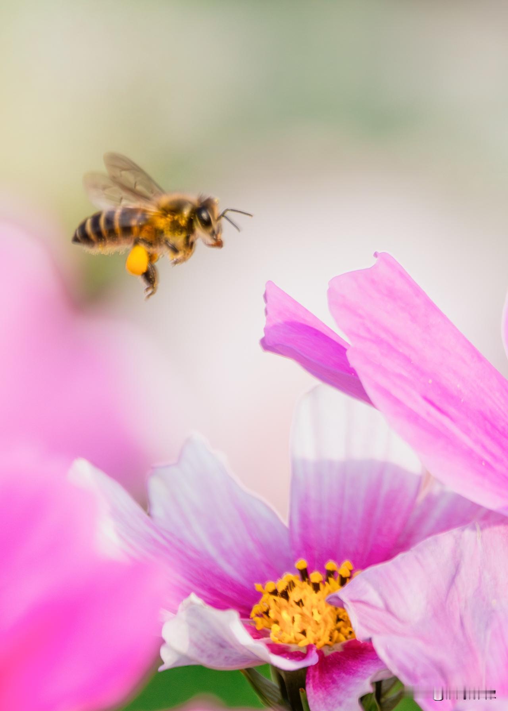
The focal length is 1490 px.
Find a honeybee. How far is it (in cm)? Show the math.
Position in the image: (146, 220)
Endpoints: (91, 201), (222, 239)
Apparent size = √((222 - 91)² + (239 - 201)²) = 136 px
Physical size ≈ 1.1 cm
Depth = focal length · physical size / apparent size = 1490 · 1.1 / 136 = 12.1 cm
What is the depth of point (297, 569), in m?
0.082
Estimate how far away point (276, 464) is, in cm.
14.2
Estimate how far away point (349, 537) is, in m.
0.081
